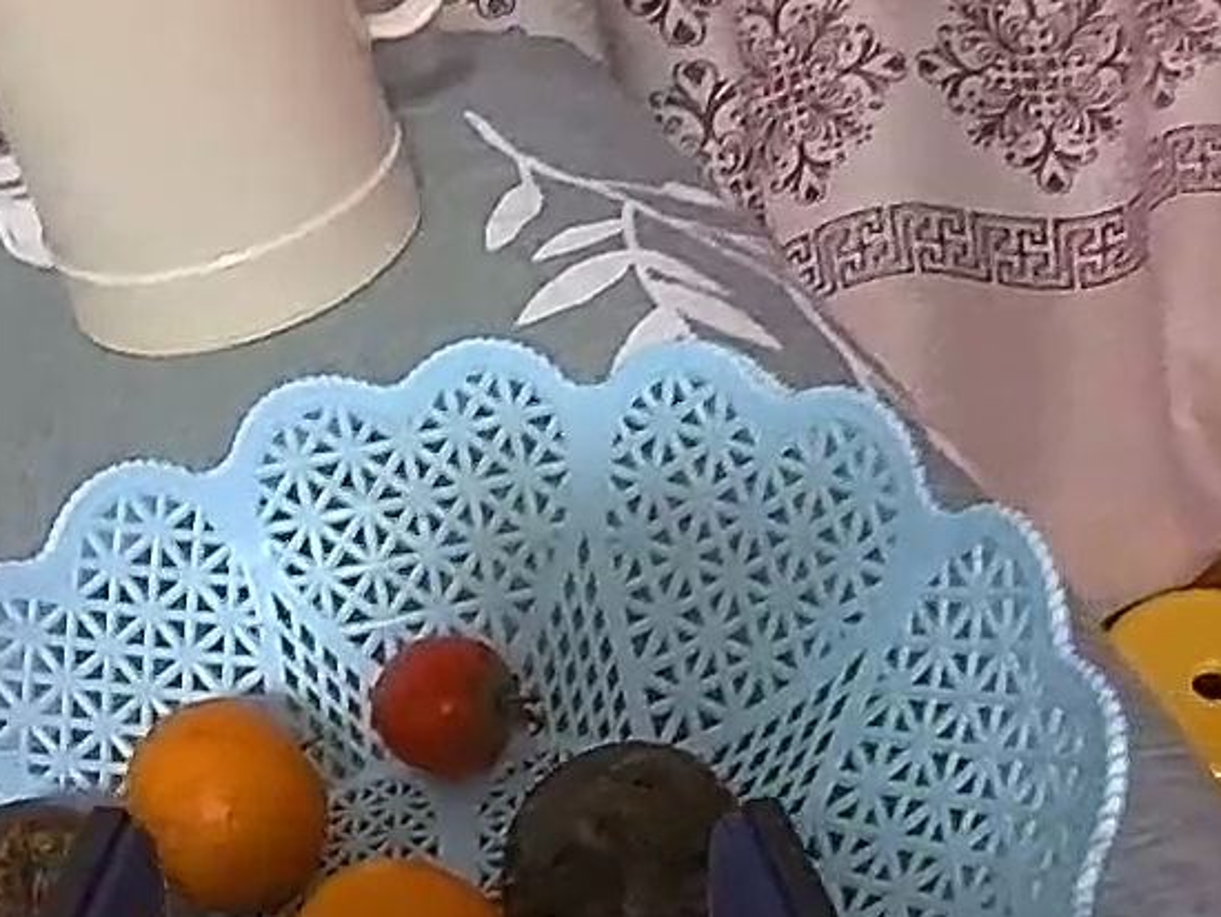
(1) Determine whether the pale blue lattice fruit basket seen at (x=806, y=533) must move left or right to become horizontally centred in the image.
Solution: Left
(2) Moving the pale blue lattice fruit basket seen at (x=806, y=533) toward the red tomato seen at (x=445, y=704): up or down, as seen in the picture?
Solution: Down
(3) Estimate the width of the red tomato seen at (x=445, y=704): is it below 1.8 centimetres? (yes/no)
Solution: No
